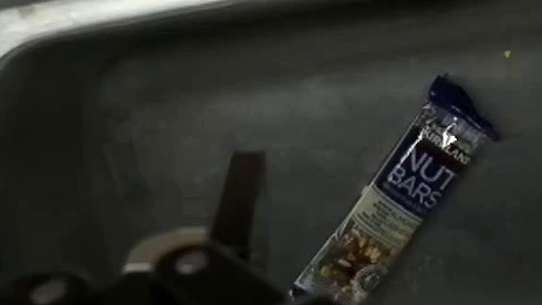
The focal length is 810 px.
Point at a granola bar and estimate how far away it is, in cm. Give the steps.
Location: (397, 181)
Edge pixels: (367, 183), (423, 222)
Size in the image = sqrt((423 - 367)^2 + (222 - 183)^2) = 68 px
Real size: about 3.7 cm
Distance = focal length * real size / size in the image = 810 * 3.7 / 68 = 44.1 cm
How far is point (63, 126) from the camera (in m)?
0.43
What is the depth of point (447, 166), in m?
0.44
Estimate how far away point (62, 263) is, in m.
0.42
